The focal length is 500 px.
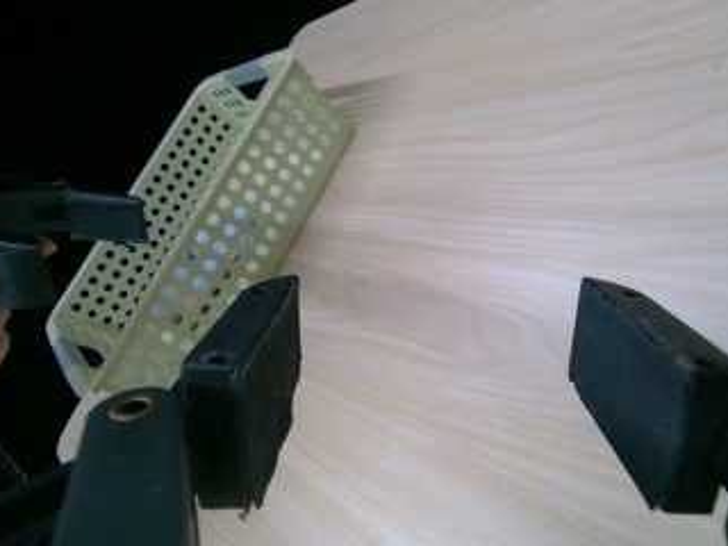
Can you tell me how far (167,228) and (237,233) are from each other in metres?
0.20

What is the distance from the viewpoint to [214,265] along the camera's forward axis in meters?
0.37

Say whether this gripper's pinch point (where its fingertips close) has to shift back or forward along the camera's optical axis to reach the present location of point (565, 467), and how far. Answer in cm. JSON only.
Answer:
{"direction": "forward", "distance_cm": 7.5}

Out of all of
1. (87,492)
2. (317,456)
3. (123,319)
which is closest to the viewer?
(87,492)

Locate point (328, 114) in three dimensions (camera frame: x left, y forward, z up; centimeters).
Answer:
(2.9, 41.1, 13.1)

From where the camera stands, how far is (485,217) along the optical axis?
0.912 ft

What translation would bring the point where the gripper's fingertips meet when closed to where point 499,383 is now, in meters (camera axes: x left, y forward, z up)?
(-0.048, 0.112, -0.044)

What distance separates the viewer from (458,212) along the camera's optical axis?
29.5 centimetres

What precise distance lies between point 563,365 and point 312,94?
0.961 feet

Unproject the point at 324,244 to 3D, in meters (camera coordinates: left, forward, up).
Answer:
(0.030, 0.380, 0.022)

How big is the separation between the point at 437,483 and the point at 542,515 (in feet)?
0.17

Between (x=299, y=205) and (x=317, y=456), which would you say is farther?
(x=299, y=205)

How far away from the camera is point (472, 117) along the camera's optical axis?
33.0cm

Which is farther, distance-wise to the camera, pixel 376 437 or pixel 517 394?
pixel 376 437

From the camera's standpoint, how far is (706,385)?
6.0 centimetres

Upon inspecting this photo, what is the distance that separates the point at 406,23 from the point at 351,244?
249 millimetres

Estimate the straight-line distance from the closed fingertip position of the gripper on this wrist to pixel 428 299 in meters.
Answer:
0.17

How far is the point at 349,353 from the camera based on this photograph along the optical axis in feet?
0.99

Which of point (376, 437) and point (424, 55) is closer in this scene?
point (376, 437)

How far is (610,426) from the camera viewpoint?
8.2 cm

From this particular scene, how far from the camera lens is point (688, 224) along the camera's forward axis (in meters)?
0.20

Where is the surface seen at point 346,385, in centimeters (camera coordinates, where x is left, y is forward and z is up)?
(1.0, 29.0, -6.6)

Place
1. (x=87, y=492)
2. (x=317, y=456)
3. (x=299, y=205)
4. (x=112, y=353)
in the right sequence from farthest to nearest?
(x=299, y=205) → (x=112, y=353) → (x=317, y=456) → (x=87, y=492)

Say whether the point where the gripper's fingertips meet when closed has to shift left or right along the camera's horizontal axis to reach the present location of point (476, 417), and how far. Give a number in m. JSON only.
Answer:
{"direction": "right", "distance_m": 0.037}

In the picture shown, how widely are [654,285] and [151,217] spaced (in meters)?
0.48

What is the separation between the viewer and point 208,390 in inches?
2.57

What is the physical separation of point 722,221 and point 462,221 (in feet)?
0.43
